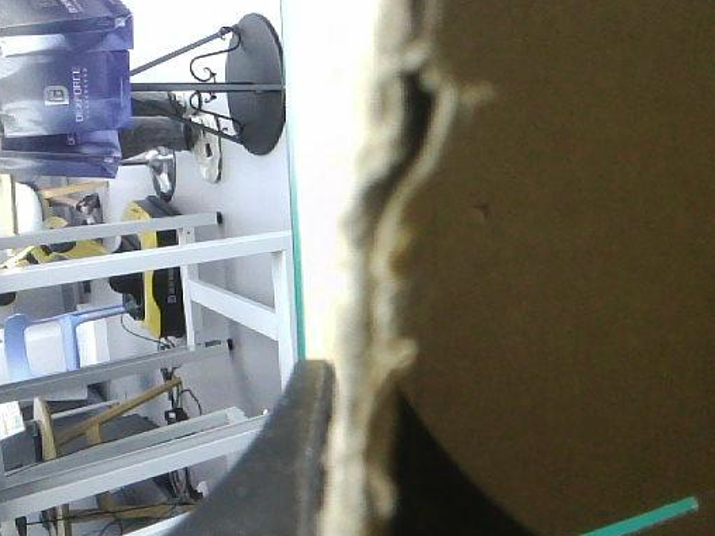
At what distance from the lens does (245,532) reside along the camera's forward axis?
7.0 centimetres

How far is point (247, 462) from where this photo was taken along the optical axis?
0.277 ft

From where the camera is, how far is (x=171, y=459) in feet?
9.132

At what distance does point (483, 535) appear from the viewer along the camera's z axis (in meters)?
0.070

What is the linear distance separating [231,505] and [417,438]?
2.6 cm

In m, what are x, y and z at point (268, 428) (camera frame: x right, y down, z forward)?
(-0.012, 0.021, 0.092)

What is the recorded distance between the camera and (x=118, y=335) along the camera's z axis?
3.749 meters

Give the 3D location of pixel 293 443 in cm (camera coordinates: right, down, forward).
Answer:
(-0.8, 2.2, 8.8)

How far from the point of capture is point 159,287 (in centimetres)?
332.9

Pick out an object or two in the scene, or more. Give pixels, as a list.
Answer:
- board (601,203)

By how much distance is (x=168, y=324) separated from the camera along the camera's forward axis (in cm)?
341.6

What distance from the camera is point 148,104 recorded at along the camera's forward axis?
2965 mm

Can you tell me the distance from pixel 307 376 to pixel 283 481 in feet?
0.094
